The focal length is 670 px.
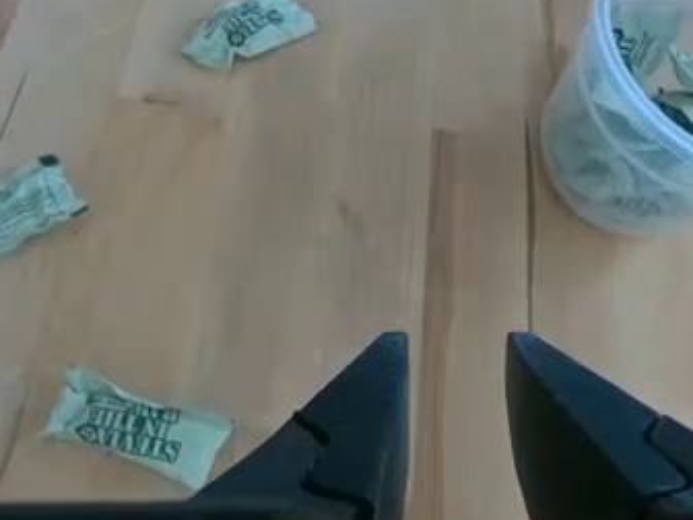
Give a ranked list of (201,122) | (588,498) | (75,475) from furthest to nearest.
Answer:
1. (201,122)
2. (75,475)
3. (588,498)

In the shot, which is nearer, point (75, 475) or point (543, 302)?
point (75, 475)

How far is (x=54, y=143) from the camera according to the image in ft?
0.861

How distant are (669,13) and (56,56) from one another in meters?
0.247

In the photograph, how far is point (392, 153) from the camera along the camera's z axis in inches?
11.20

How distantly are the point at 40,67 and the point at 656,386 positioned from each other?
10.90 inches

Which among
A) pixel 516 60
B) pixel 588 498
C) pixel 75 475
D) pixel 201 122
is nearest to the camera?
pixel 588 498

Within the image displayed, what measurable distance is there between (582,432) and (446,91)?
0.250 meters

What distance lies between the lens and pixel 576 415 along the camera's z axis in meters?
0.074

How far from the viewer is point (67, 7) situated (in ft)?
0.939

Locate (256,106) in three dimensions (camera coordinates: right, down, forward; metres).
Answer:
(-0.036, -0.064, 0.283)

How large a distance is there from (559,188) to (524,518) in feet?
0.442

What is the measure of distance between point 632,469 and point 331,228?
21.0 cm

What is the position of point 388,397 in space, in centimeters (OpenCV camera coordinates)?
(0.5, 1.6, 8.1)

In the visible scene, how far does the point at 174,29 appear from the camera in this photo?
0.952 feet

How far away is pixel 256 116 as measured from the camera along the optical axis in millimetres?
280

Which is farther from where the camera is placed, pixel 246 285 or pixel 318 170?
pixel 318 170

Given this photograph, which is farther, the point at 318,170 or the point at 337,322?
the point at 318,170

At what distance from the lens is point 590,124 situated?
0.239 m

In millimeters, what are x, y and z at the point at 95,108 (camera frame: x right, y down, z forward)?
(-97, -59, 271)

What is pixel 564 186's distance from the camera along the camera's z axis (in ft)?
0.918

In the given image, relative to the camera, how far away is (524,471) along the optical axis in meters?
0.094
